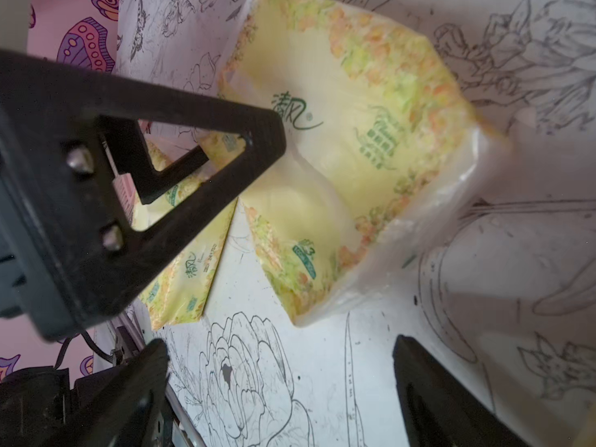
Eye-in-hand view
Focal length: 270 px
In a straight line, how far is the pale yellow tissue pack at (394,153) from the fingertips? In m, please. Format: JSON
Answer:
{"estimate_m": 0.074}
